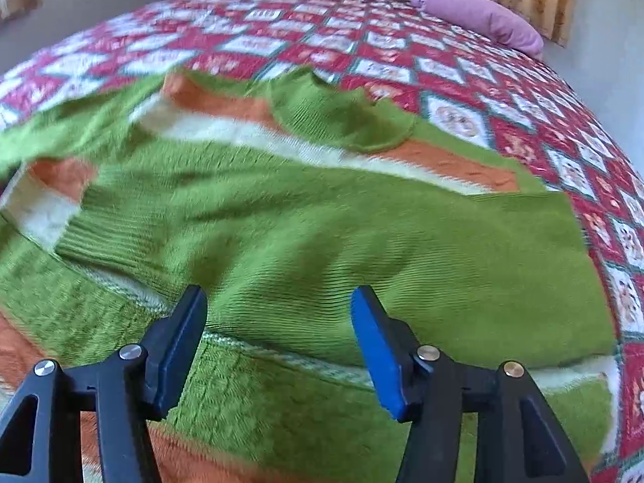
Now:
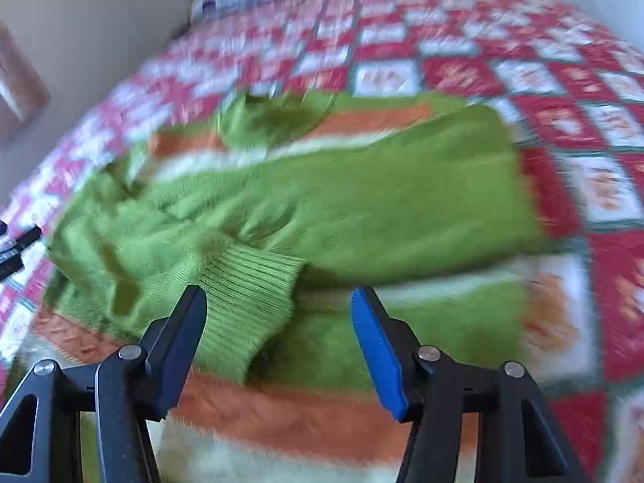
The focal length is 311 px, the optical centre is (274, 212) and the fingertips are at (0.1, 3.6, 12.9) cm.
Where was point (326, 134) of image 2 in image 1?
[412, 162]
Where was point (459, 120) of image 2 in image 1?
[553, 205]
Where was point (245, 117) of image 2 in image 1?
[318, 100]
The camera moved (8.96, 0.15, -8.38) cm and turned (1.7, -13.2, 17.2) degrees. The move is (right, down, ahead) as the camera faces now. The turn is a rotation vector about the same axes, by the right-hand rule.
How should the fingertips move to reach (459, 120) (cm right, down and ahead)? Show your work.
In image 1: (553, 205)
Lens distortion: too large to triangulate
Estimated depth ≈ 20.2 cm
Right of the camera ≈ 14.4 cm
Down from the camera ≈ -7.2 cm
From the fingertips = (right, down, depth) - fingertips = (14.4, -7.2, 20.2) - (0.1, 3.6, 12.9) = (14.3, -10.8, 7.3) cm
Between the fingers? no
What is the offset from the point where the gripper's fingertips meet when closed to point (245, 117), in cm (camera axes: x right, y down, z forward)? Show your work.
In image 1: (318, 100)
Lens distortion: small
Without the rotation = (318, 100) rotated by (-1.7, 13.2, -17.2) degrees = (357, 86)
Disparity in x = 357 - 245 = 112 px
Pixels from centre = 357 - 274 = 83 px
Depth = (focal length × move right - pixels from centre × move ahead) / disparity = (311 × 8.96 - 83 × (-8.38)) / 112 = (2786.56 - (-695.54)) / 112 = 3482.1 / 112 = 31.1 cm
Right of the camera ≈ -3.0 cm
Down from the camera ≈ -9.9 cm
From the fingertips = (right, down, depth) - fingertips = (-3.0, -9.9, 31.1) - (0.1, 3.6, 12.9) = (-3.1, -13.5, 18.2) cm
Between the fingers? no
